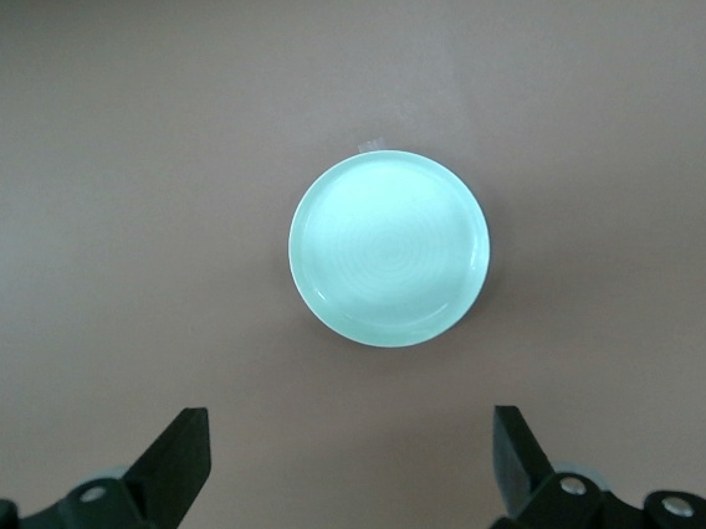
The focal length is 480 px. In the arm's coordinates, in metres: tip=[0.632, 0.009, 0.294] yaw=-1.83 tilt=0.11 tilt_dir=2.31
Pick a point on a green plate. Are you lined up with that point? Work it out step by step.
Green plate: pixel (390, 250)
Spot straight below the gripper: (388, 247)
Error right in the image ≈ 0.002 m
Error up in the image ≈ -0.003 m
Image right, in the arm's axes = (cos(yaw), sin(yaw)) = (cos(-1.83), sin(-1.83)) = (-0.256, -0.967)
Image up, in the arm's axes = (-sin(yaw), cos(yaw)) = (0.967, -0.256)
Move = error right × image right + error up × image up = 0.002 × (-0.256, -0.967) + (-0.003) × (0.967, -0.256) = (-0.003, -0.001) m
New position = tip + move = (0.632, 0.009) + (-0.003, -0.001) = (0.629, 0.008) m
Distance to move = √((-0.003)² + (-0.001)²) = 0.003 m
Lined up (within 0.02 m)? 0.003 < 0.02, so yes
